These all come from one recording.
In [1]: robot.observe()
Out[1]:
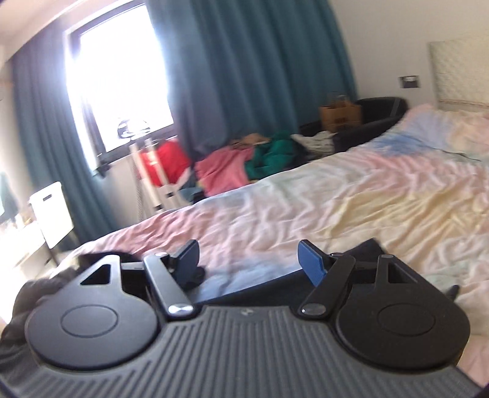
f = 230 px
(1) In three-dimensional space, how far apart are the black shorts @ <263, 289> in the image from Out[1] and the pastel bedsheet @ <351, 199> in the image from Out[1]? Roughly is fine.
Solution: Straight line: 32 cm.
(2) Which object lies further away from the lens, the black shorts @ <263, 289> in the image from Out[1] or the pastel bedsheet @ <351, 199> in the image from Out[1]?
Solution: Looks like the pastel bedsheet.
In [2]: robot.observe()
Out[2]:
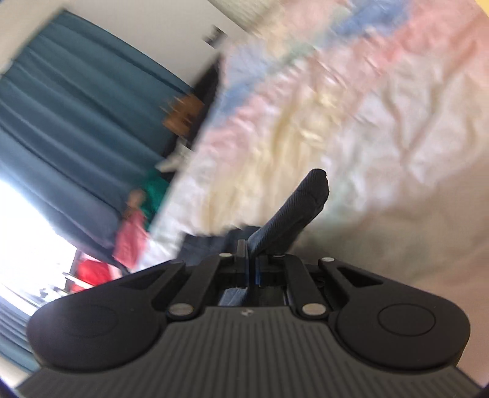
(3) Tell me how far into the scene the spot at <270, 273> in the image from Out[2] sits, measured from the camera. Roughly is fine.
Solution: It's 9 cm away.
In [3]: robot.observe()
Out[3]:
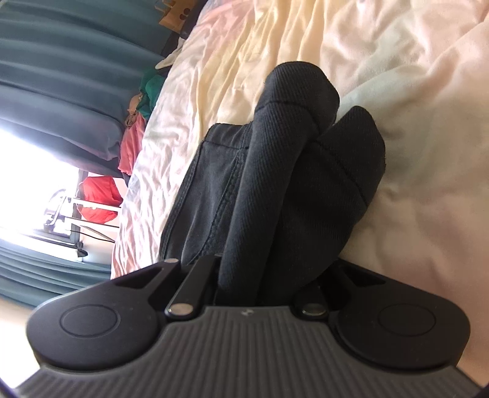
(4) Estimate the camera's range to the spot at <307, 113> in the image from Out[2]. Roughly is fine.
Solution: About 35 cm.
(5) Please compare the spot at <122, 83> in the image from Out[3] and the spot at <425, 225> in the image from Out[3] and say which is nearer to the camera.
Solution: That's the spot at <425, 225> in the image from Out[3].
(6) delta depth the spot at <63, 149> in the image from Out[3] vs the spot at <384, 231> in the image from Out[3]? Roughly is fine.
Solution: It's 107 cm farther away.
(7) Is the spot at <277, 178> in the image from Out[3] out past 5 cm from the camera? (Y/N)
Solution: Y
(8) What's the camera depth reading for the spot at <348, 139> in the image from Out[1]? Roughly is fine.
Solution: It's roughly 111 cm from the lens.
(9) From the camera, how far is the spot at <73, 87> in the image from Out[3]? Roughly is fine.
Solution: Roughly 109 cm.
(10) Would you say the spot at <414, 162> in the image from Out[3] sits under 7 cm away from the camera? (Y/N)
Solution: N
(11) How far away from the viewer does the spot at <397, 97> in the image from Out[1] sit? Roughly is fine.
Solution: That's 136 cm.
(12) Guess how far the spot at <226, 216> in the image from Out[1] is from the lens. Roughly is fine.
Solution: The depth is 62 cm.
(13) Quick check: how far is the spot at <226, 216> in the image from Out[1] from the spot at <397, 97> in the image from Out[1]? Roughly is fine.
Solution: About 161 cm, straight-line.
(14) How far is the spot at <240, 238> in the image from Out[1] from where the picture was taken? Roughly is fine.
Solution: 53 cm, roughly.
